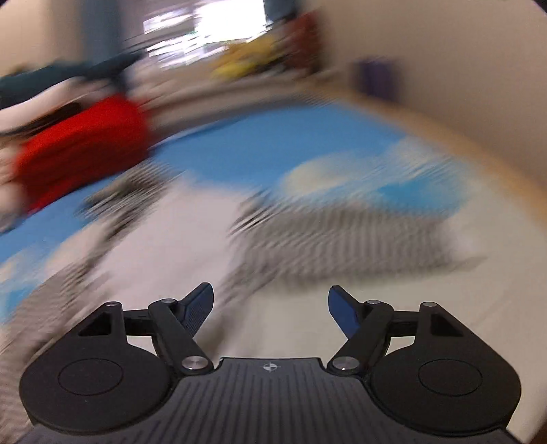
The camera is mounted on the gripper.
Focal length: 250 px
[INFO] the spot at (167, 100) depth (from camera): 110.2cm
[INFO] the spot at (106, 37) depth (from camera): 114.0cm
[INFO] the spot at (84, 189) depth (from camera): 73.2cm
